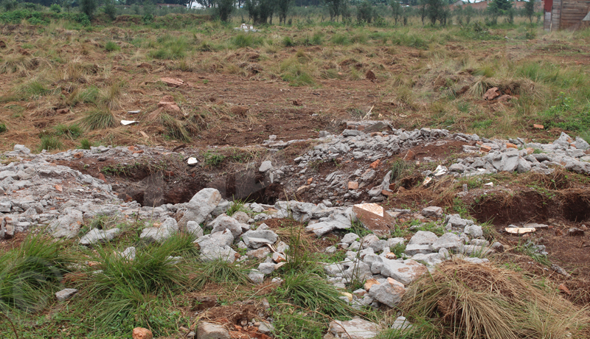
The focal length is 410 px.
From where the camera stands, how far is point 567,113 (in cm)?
554

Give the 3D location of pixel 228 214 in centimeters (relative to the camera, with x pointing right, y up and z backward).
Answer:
(-52, -36, -325)

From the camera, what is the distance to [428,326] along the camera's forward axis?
6.19 feet

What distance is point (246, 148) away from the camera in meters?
5.09

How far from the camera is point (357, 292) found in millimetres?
2230

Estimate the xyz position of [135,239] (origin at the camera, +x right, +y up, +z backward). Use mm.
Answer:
(-1065, -465, -2756)

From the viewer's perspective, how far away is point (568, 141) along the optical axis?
462 centimetres

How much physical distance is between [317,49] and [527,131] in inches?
365

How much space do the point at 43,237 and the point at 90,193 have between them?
4.13ft

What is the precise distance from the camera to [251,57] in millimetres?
11523

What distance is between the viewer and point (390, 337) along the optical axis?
1850mm

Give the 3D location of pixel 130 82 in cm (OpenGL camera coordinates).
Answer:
(-335, 178, -844)

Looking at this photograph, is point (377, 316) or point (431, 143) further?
point (431, 143)

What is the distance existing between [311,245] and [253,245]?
0.39 meters

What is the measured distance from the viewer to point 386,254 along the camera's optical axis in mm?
2561

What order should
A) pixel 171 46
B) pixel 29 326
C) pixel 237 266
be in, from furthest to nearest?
pixel 171 46, pixel 237 266, pixel 29 326

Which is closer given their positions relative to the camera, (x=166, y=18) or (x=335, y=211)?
(x=335, y=211)

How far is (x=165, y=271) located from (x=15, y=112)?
5.78m

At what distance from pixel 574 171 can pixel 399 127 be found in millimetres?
2487

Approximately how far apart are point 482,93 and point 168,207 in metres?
5.49

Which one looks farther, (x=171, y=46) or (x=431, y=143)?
(x=171, y=46)

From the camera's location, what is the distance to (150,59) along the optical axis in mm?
10867

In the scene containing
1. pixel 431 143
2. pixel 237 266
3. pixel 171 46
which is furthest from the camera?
pixel 171 46
